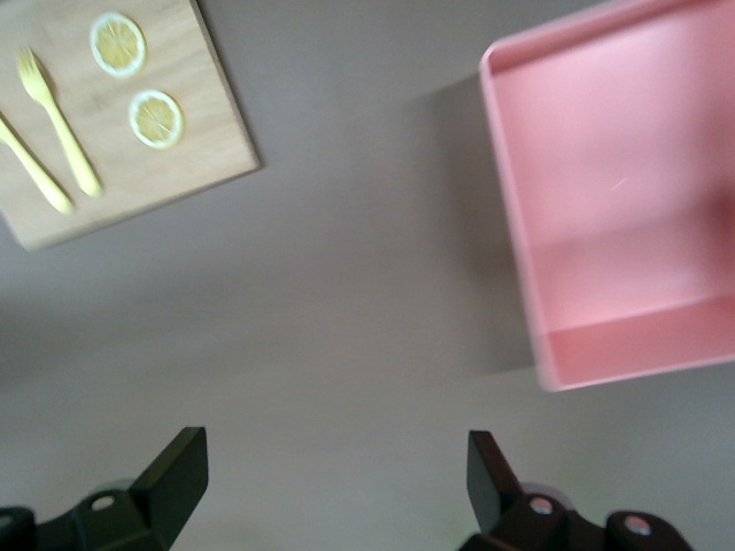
| gripper translation to the pink bin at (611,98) (centimeters) | 25.0 right, 20.3 up and 29.1 forward |
